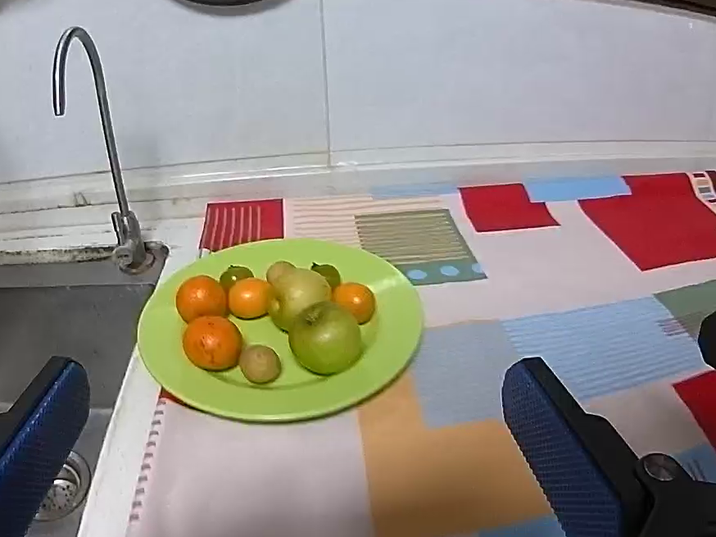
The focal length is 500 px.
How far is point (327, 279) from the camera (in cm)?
38.7
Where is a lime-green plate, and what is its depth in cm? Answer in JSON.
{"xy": [299, 395], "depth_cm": 31.3}
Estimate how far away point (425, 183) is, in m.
0.582
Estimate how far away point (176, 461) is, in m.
0.273
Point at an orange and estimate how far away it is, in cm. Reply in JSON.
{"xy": [212, 343], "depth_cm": 33.4}
